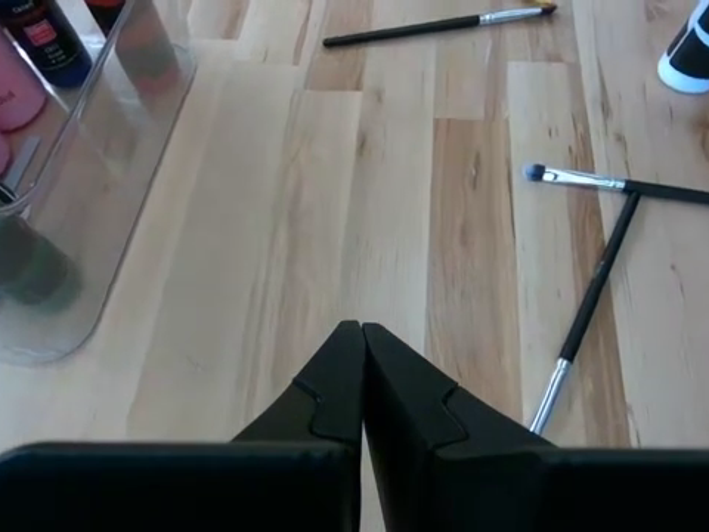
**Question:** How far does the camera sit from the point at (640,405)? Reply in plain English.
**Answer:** The camera sees the point at (640,405) at a depth of 0.22 m.

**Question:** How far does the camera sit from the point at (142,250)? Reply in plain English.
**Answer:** The camera sees the point at (142,250) at a depth of 0.25 m.

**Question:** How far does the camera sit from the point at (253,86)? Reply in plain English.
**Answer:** The camera sees the point at (253,86) at a depth of 0.31 m.

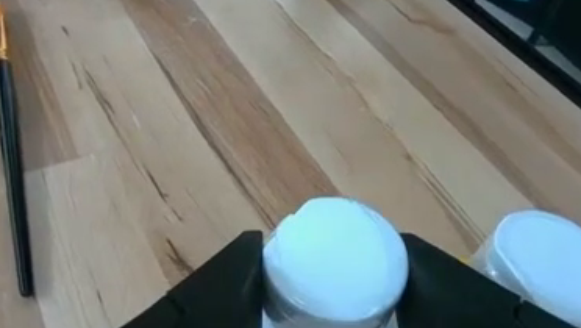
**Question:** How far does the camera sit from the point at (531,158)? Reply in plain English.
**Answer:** The camera sees the point at (531,158) at a depth of 0.28 m.

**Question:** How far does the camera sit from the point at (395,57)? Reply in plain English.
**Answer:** The camera sees the point at (395,57) at a depth of 0.32 m.

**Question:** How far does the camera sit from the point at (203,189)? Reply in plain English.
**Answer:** The camera sees the point at (203,189) at a depth of 0.22 m.

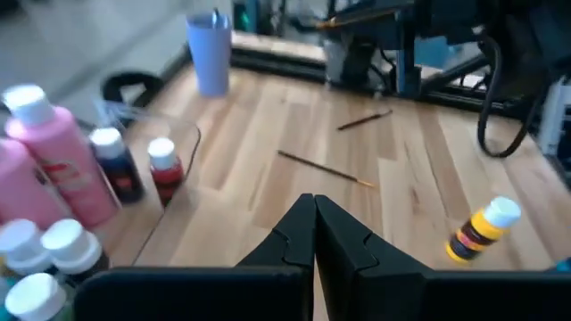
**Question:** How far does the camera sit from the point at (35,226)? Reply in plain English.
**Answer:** The camera sees the point at (35,226) at a depth of 0.22 m.

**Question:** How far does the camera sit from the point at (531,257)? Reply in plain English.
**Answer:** The camera sees the point at (531,257) at a depth of 0.38 m.

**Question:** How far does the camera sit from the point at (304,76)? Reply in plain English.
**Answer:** The camera sees the point at (304,76) at a depth of 0.63 m.

